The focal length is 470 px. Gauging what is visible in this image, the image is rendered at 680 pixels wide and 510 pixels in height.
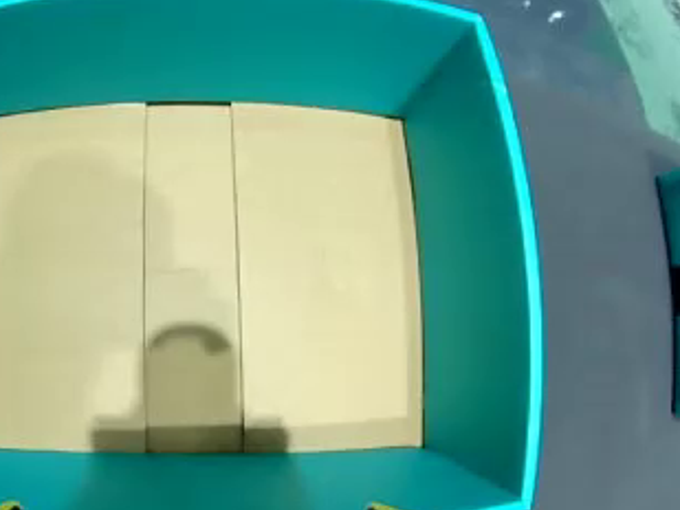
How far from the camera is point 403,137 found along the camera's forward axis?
0.393 meters

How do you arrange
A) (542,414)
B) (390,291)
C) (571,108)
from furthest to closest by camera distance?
(571,108)
(542,414)
(390,291)

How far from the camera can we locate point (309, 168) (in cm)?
36.0

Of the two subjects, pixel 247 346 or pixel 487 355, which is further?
pixel 247 346

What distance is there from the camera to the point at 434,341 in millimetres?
349

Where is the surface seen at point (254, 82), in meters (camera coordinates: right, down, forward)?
(-0.057, -0.131, 0.329)

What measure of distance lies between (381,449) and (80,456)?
225 mm

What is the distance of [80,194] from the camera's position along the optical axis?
30.5 cm

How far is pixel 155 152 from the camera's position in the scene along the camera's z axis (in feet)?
1.072

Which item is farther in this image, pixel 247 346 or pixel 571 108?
pixel 571 108

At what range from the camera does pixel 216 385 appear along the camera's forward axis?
31.1cm

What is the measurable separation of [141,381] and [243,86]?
23.1 cm

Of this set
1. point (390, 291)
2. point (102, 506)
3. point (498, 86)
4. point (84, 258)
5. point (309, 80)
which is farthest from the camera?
point (390, 291)

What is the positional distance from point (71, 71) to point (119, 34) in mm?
54

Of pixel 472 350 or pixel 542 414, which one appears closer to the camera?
pixel 472 350

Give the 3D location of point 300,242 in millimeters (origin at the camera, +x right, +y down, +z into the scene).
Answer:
(-29, -9, 348)

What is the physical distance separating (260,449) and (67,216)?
0.225m

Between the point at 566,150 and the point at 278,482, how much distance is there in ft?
1.433

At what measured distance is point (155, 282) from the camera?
311 mm

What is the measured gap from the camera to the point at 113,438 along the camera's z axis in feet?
0.923

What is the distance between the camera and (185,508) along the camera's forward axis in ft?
0.664

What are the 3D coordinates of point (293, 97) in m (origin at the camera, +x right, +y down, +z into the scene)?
(-0.031, -0.125, 0.356)

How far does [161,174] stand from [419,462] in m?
0.279
